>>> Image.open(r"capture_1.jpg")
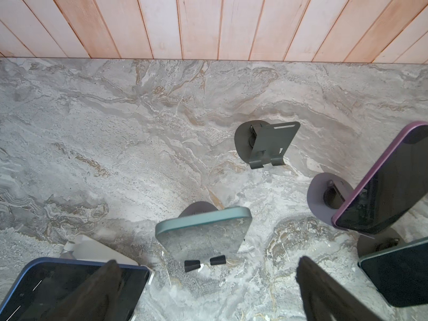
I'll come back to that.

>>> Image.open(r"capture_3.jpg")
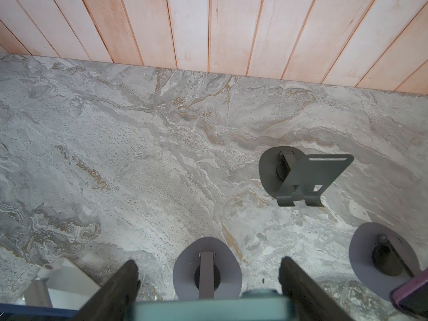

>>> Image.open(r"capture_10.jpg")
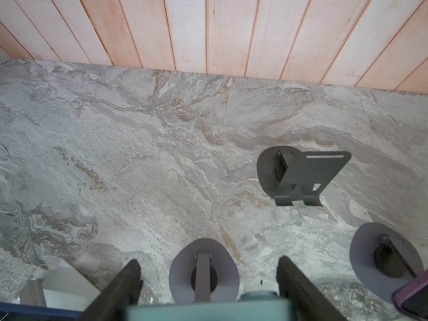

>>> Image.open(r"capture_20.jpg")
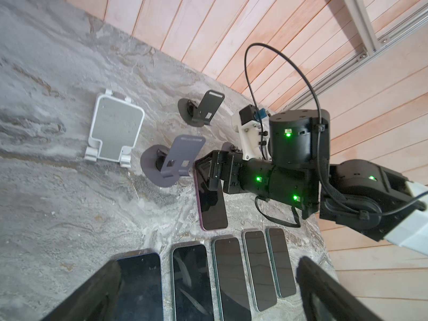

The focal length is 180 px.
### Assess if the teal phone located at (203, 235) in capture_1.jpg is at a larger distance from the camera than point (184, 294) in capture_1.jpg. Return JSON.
{"estimate": false}

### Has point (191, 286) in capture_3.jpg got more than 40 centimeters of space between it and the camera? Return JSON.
{"estimate": false}

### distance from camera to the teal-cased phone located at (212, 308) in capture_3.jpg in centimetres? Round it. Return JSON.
{"estimate_cm": 7}

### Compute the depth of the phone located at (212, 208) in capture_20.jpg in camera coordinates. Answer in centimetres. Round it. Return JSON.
{"estimate_cm": 39}

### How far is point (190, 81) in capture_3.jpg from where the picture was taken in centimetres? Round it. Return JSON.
{"estimate_cm": 34}

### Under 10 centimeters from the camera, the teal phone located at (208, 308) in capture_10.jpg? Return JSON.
{"estimate": true}

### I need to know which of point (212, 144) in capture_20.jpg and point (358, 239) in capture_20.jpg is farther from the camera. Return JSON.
{"estimate": "point (358, 239) in capture_20.jpg"}

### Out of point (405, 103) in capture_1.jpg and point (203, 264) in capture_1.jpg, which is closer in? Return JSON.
{"estimate": "point (203, 264) in capture_1.jpg"}

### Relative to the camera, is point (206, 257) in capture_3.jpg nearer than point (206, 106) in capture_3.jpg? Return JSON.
{"estimate": true}

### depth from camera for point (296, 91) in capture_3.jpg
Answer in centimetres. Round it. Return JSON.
{"estimate_cm": 34}

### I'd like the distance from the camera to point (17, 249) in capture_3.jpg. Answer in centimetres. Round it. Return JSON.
{"estimate_cm": 23}

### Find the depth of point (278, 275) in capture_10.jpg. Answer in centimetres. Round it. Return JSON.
{"estimate_cm": 9}

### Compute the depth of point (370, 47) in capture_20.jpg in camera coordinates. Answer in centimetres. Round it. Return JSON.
{"estimate_cm": 64}

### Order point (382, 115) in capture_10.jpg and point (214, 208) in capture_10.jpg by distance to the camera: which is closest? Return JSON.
{"estimate": "point (214, 208) in capture_10.jpg"}

